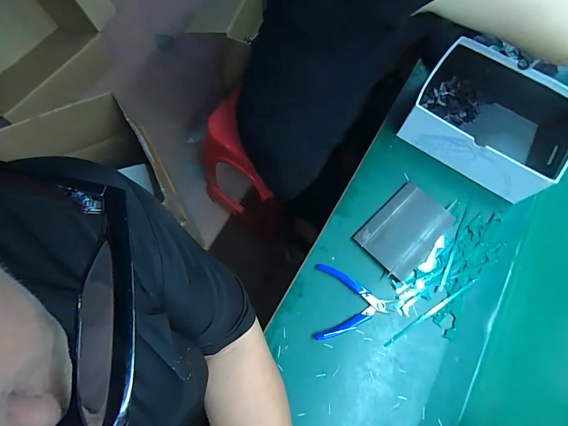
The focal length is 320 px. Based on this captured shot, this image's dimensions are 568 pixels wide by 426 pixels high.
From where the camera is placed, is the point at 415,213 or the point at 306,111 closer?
the point at 415,213

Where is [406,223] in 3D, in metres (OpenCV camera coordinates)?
(0.202, 0.017, 0.526)

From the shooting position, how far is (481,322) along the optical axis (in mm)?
487

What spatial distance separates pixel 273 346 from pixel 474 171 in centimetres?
44.2

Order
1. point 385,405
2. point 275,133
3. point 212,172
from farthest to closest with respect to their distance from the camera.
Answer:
point 212,172
point 275,133
point 385,405

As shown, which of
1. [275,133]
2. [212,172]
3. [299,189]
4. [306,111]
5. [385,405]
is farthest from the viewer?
[212,172]

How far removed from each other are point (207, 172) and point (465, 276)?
41.14 inches

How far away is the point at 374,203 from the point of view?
543 mm

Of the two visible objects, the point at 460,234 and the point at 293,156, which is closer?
the point at 460,234

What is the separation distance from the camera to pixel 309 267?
503 millimetres

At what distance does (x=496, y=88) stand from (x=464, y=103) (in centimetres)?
6.5

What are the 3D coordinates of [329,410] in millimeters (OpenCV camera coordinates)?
(63, 275, 445)

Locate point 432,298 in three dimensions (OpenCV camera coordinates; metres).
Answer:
(0.231, 0.133, 0.497)

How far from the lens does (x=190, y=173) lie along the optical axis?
4.432 feet

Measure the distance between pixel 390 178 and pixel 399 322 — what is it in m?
0.240

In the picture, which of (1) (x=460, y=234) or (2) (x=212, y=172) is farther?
(2) (x=212, y=172)

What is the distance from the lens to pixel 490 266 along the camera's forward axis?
0.515 meters

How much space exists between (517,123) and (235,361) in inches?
26.09

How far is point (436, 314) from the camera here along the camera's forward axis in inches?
19.29

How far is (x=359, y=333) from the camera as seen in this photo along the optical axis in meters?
0.480

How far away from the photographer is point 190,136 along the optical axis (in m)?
1.345

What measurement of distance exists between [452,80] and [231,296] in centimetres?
57.8

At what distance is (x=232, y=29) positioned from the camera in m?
1.155
